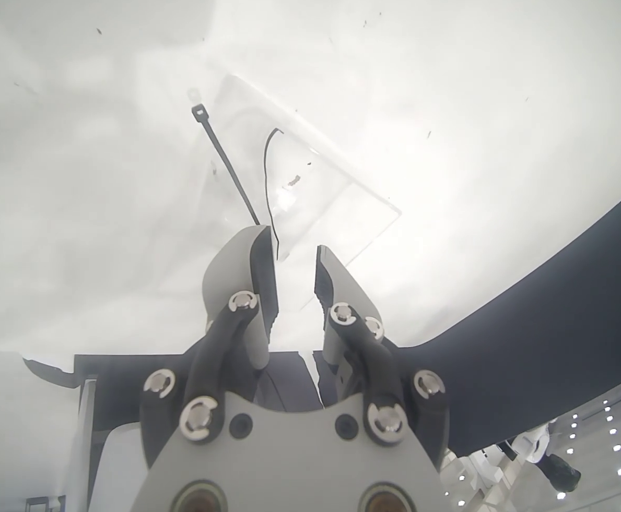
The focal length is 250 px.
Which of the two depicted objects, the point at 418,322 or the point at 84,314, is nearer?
the point at 84,314

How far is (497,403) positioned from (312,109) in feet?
2.684

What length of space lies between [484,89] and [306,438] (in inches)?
7.81

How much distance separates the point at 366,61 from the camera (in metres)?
0.113

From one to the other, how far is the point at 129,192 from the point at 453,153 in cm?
20.1

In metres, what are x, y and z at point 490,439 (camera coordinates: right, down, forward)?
(0.476, 0.483, 0.642)

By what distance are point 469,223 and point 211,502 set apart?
0.282 meters

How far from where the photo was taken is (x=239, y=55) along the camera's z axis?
94 mm

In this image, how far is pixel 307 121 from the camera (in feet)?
0.406

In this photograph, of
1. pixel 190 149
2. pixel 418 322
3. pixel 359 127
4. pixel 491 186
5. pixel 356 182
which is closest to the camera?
pixel 190 149

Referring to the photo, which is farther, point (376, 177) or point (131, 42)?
point (376, 177)

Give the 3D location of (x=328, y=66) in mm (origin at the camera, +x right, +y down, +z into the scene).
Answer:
(8, -85, 109)

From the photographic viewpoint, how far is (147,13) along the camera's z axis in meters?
0.075

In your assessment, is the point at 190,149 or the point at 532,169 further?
the point at 532,169

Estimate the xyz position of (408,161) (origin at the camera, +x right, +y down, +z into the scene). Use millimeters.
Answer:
(64, -62, 166)

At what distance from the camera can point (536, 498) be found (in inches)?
133.23

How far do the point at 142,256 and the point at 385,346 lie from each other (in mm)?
141

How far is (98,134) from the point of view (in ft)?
0.306

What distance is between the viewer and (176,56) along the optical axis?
87 mm

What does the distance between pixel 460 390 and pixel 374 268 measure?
616mm

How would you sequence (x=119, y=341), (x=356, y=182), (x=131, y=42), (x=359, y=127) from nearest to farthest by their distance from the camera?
(x=131, y=42) < (x=359, y=127) < (x=356, y=182) < (x=119, y=341)

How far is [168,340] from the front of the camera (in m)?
0.213

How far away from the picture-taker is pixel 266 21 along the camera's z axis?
90 mm
